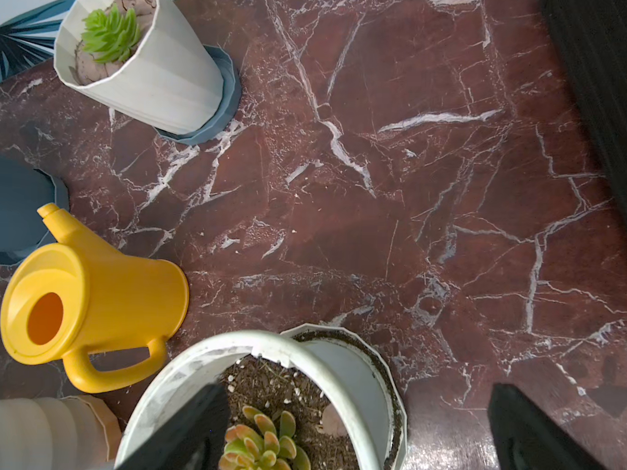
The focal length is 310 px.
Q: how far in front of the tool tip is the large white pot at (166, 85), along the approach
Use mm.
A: 292 mm more.
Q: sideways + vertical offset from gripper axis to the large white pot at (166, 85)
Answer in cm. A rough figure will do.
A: It's 20 cm left and 7 cm up in the gripper's frame.
